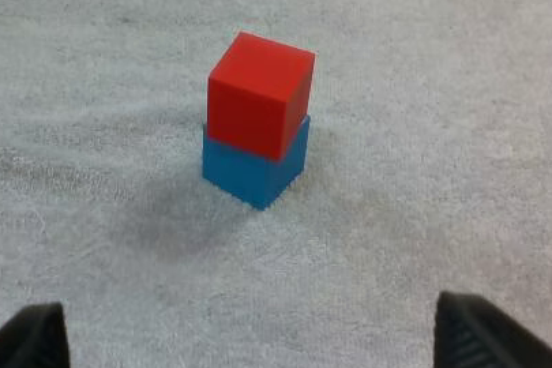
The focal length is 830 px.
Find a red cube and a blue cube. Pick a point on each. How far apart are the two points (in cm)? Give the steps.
Red cube: pixel (261, 79), depth ≈ 38.7 cm
Blue cube: pixel (251, 177), depth ≈ 42.4 cm
Difference in the image plane ≈ 4.6 cm
Depth difference = 42.4 - 38.7 = 3.7 cm
Distance = sqrt(difference in the image plane^2 + depth difference^2) = sqrt(4.6^2 + 3.7^2) = 5.9 cm
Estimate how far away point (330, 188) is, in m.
0.446
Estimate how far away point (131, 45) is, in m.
0.529
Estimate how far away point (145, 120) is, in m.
0.481
